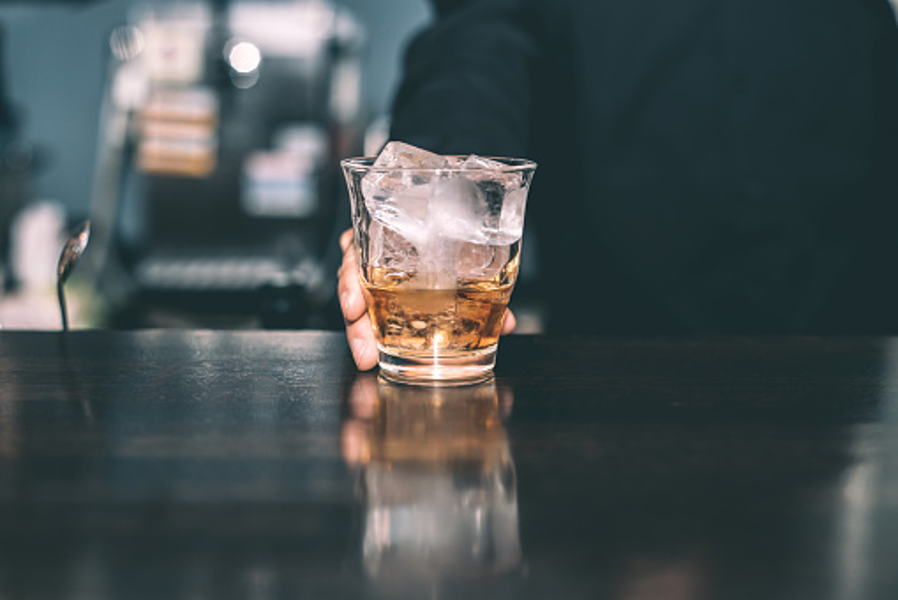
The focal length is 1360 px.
Say the depth of the metal spoon. I need it in cm. Digits only.
72.7
How much more depth does the glass base seen at (438, 367) have than the surface at (773, 503) in cm? Digits only.
14.8
Tell me if the ice cube seen at (403, 189) is nearer to the camera than 40cm. (Y/N)
N
So how far away from us is the glass rim in this picture in cm? Digits only.
62.1
